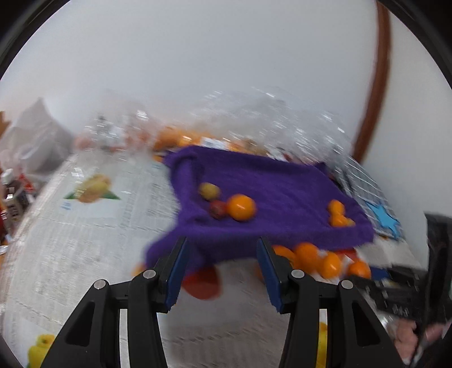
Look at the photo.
(1) Find the true width of the orange @ (240, 206). Use centimetres. Use a full sentence.
Solution: The real width of the orange @ (240, 206) is roughly 3.7 cm.
(2) In terms of depth, which comes first from the camera: the yellow-green fruit @ (209, 192) or the purple towel @ (292, 196)? Use a full sentence.
Solution: Comparing the yellow-green fruit @ (209, 192) and the purple towel @ (292, 196), the smaller distance from the camera belongs to the yellow-green fruit.
(3) Range to the orange @ (240, 206) in centimetres? Use a full sentence.
Solution: The camera is separated from the orange @ (240, 206) by 21.3 cm.
